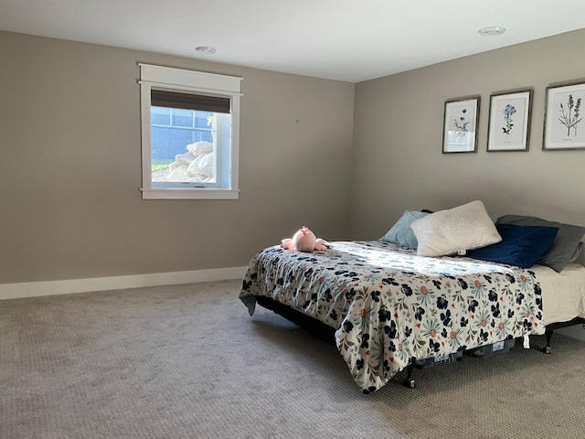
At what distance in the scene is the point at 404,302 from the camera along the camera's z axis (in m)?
2.49

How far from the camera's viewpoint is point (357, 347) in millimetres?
2422

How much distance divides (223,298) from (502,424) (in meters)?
2.62

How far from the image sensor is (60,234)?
13.7 ft

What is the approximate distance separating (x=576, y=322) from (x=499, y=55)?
2.24 meters

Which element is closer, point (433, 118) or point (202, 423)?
point (202, 423)

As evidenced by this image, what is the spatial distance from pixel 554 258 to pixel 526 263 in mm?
254

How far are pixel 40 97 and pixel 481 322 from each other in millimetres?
3908

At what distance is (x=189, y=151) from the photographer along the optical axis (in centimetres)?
478

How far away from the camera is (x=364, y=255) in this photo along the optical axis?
134 inches

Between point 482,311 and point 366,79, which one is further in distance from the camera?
point 366,79

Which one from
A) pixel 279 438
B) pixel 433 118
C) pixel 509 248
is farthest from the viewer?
pixel 433 118

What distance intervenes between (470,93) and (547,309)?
2104 mm

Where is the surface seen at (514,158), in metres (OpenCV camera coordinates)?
(1.85, -0.51, 3.85)

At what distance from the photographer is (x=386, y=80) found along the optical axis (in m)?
5.09

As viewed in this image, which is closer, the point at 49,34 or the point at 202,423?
the point at 202,423

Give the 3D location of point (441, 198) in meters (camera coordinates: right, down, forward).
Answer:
(1.46, -0.20, 4.50)

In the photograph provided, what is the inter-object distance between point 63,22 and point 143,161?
4.44 feet

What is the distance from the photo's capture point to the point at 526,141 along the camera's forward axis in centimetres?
374

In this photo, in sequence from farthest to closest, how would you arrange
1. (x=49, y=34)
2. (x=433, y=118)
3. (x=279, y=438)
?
(x=433, y=118)
(x=49, y=34)
(x=279, y=438)

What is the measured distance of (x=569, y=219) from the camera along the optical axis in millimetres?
3490

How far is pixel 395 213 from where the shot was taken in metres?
5.03

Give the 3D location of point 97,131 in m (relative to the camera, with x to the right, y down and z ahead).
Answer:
(-1.80, -0.81, 4.24)
